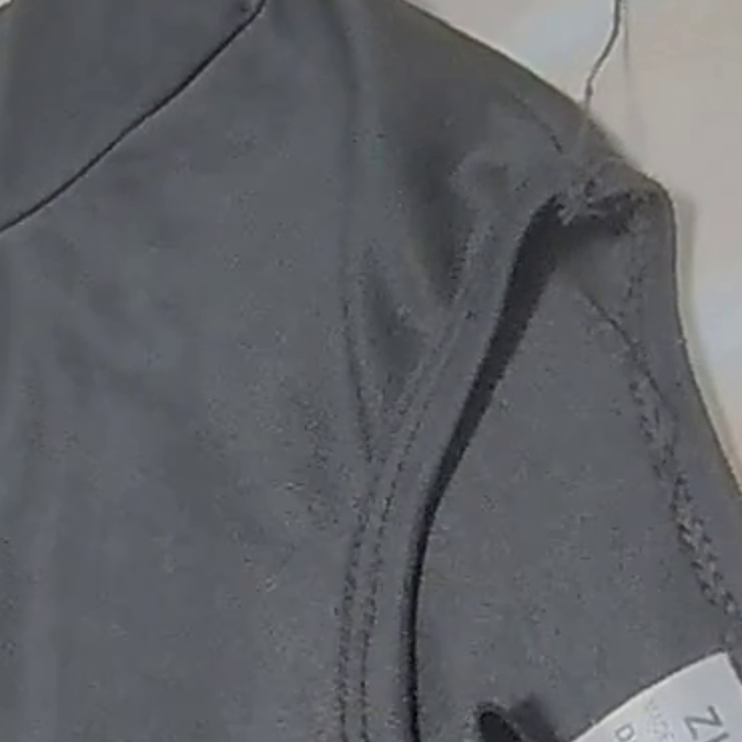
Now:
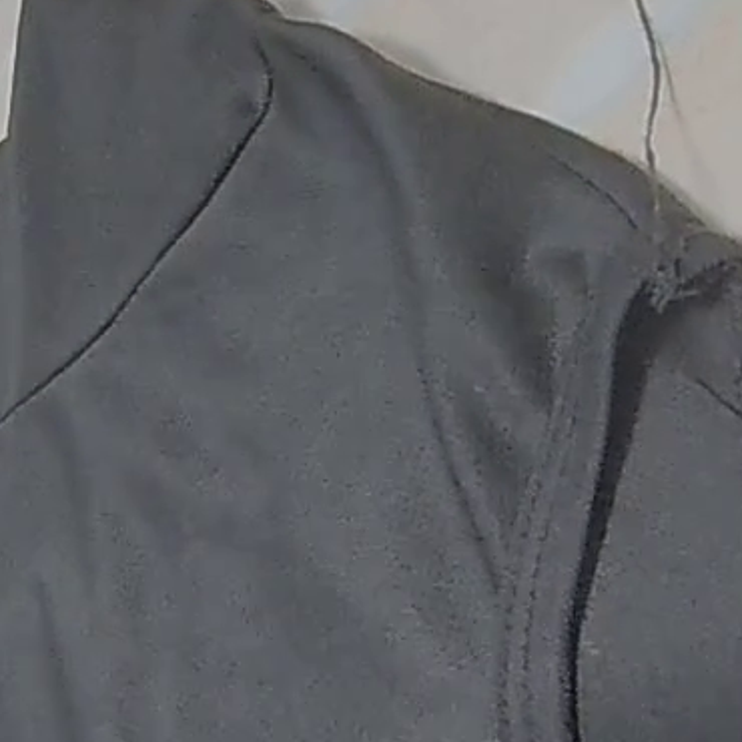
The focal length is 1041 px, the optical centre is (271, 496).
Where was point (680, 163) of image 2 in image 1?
[618, 109]
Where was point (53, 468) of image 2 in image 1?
out of view
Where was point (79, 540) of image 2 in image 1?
out of view
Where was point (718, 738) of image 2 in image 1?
[544, 620]
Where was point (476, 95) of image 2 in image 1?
[450, 25]
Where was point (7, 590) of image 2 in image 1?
out of view
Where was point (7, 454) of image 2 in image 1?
out of view
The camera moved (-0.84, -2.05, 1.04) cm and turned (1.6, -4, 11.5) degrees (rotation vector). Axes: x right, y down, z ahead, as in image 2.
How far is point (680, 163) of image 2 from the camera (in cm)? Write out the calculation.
Same point in image 1: (618, 109)
Lens distortion: too large to triangulate
Depth ≈ 16.1 cm
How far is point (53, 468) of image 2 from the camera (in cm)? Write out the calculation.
Same point in image 1: out of view, so can't triangulate
Depth ≈ 27.3 cm
